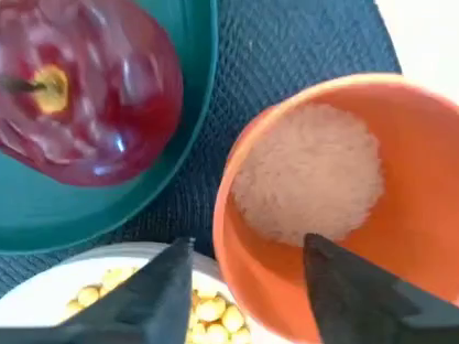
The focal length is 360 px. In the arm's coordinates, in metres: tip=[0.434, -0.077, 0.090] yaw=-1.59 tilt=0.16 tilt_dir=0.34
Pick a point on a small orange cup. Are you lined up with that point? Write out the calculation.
Small orange cup: pixel (375, 189)
Going straight down, the gripper lands at: (238, 206)
Gap right in the image ≈ 0.063 m
Gap up in the image ≈ 0.010 m
Image right, in the arm's axes = (cos(yaw), sin(yaw)) = (cos(-1.59), sin(-1.59)) = (-0.019, -1.000)
Image up, in the arm's axes = (-sin(yaw), cos(yaw)) = (1.000, -0.019)
Move = gap right × image right + gap up × image up = 0.063 × (-0.019, -1.000) + 0.010 × (1.000, -0.019) = (0.009, -0.063) m
Target = tip + move = (0.434, -0.077) + (0.009, -0.063) = (0.443, -0.140) m
Distance to move = √(0.009² + (-0.063)²) = 0.064 m
Lined up (within 0.02 m)? 0.064 ≥ 0.02, so no
